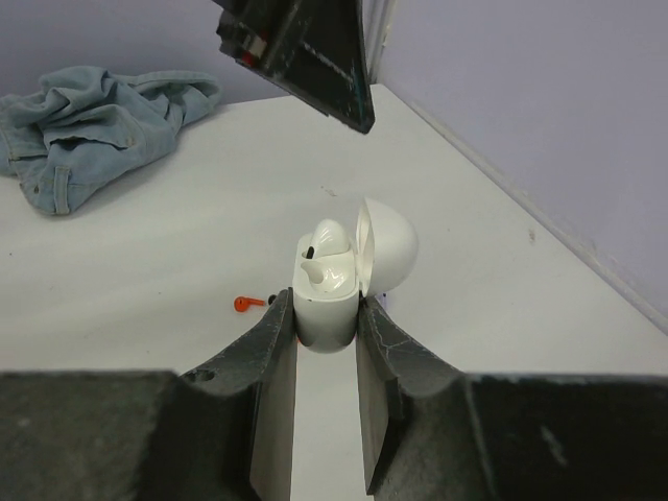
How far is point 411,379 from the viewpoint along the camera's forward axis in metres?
0.073

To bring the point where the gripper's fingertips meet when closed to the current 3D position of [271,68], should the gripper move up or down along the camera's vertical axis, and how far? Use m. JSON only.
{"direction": "up", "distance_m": 0.115}

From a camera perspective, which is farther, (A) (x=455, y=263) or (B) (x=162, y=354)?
(A) (x=455, y=263)

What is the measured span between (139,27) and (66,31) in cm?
9.5

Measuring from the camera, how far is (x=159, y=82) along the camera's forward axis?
609mm

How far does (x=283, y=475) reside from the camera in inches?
3.77

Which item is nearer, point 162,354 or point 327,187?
point 162,354

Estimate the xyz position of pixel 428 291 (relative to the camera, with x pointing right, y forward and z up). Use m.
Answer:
(0.113, 0.487, -0.048)

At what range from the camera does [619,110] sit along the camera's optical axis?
47.8cm

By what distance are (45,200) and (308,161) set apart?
1.127ft

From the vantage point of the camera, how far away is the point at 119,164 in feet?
1.671

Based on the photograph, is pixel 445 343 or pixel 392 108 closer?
pixel 445 343

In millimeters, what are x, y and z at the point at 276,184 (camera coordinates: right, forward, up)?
(-82, 578, 96)

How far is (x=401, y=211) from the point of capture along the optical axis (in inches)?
22.73

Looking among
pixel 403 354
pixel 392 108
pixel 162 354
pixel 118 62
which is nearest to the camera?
pixel 403 354

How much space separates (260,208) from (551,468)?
52.9 cm

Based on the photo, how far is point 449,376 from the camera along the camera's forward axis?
74mm

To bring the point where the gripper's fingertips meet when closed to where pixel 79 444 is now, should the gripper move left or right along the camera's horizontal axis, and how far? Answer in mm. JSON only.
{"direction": "left", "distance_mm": 17}

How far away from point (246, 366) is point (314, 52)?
198 mm

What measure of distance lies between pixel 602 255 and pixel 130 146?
0.642m

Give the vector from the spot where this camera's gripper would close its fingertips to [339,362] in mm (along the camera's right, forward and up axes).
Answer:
(8, 260, -95)

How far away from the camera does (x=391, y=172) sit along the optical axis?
63.4 centimetres

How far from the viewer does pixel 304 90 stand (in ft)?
0.771

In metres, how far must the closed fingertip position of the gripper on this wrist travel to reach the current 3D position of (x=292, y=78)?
0.138

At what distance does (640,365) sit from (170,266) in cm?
54.4

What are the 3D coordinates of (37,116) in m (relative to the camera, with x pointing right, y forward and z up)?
(-0.379, 0.515, 0.173)

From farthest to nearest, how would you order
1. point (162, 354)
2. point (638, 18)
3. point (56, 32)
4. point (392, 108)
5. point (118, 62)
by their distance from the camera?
point (392, 108) > point (118, 62) > point (56, 32) > point (638, 18) > point (162, 354)
